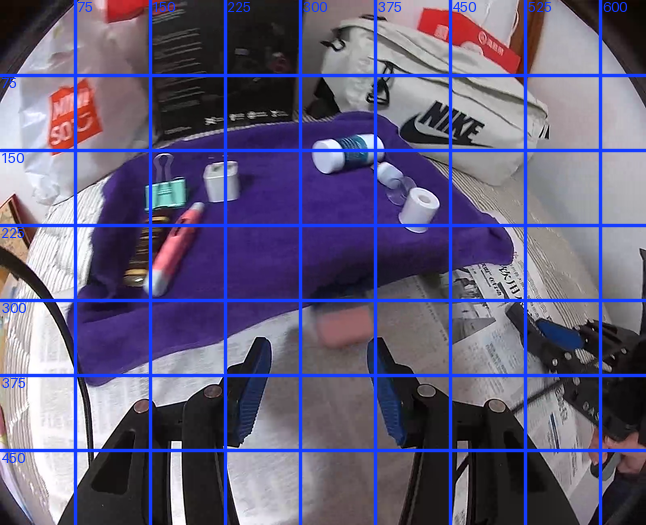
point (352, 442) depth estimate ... 12.0 cm.
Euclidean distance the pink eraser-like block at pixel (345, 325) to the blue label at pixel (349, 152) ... 17.8 cm.
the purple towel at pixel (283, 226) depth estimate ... 19.7 cm.
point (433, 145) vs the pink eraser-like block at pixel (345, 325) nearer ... The pink eraser-like block at pixel (345, 325).
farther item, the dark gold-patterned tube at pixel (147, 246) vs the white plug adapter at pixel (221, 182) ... The white plug adapter.
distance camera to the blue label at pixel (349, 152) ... 22.7 cm.
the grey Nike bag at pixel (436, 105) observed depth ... 24.1 cm.
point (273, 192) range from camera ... 22.0 cm.
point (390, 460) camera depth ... 11.4 cm.
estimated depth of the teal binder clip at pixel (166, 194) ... 19.0 cm.
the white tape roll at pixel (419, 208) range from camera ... 19.3 cm.
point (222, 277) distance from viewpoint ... 16.6 cm.
